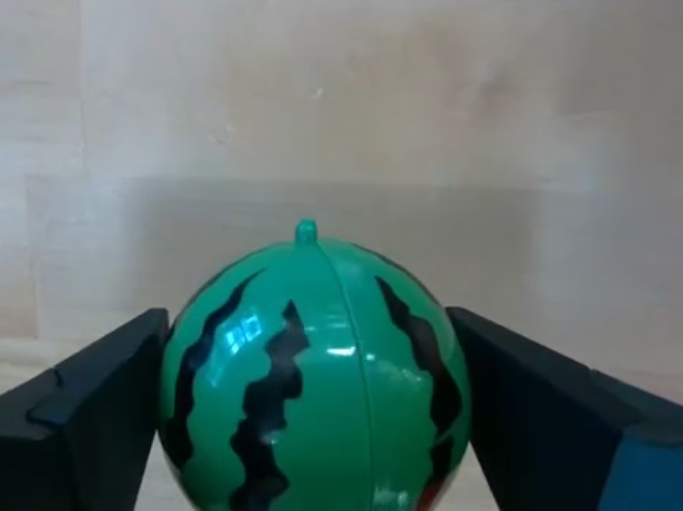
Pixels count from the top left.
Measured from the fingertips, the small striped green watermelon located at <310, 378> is 3.8 cm away.
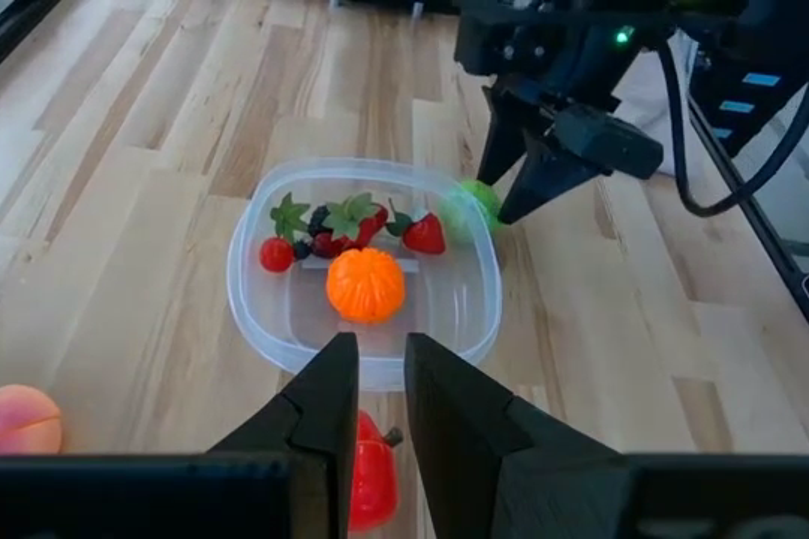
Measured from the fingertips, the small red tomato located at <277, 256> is 24.3 cm away.
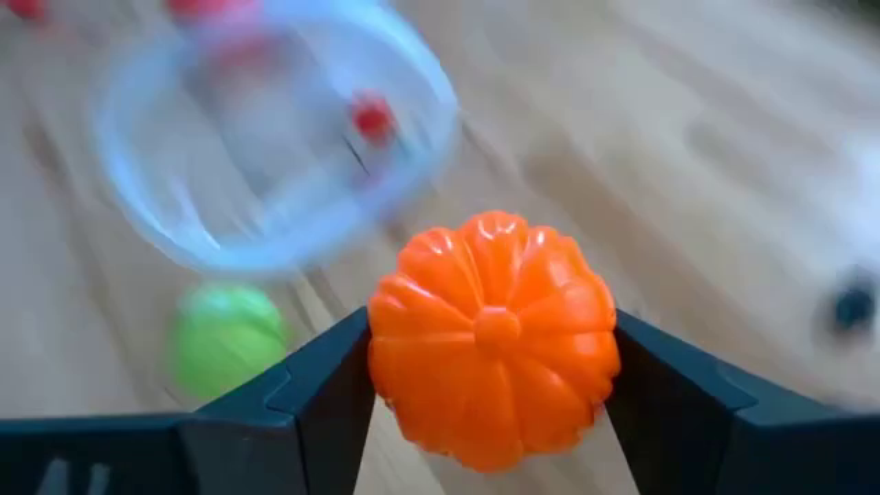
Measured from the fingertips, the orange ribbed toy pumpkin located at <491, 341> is 2.8 cm away.
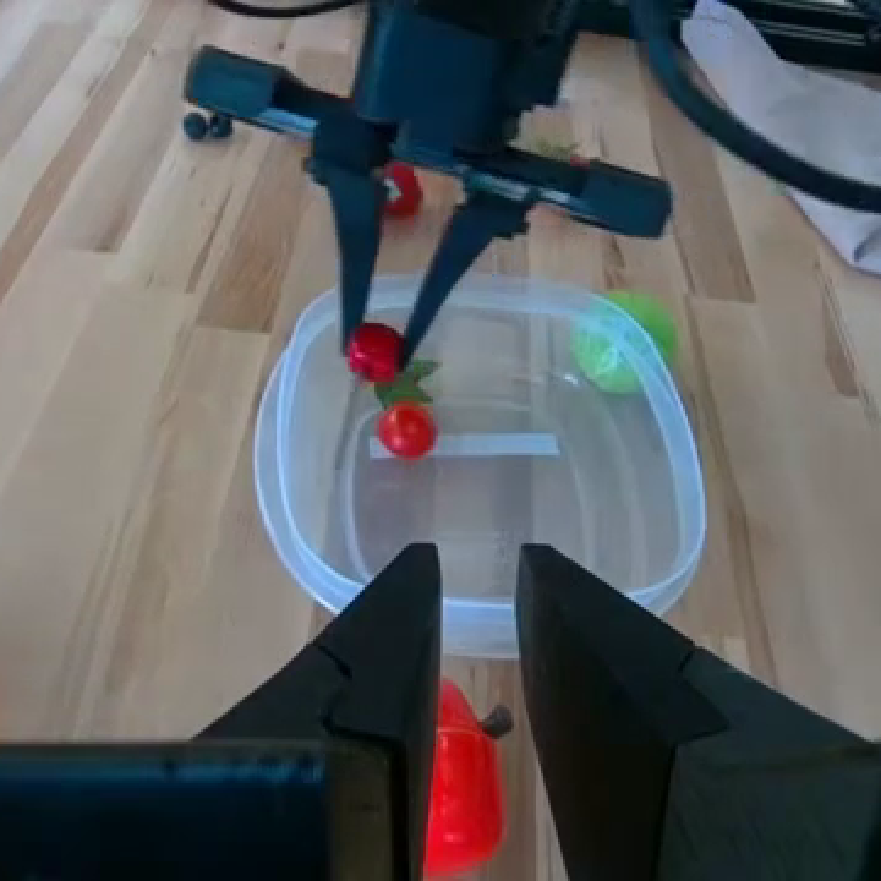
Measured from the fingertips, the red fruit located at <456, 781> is 16.2 cm away.
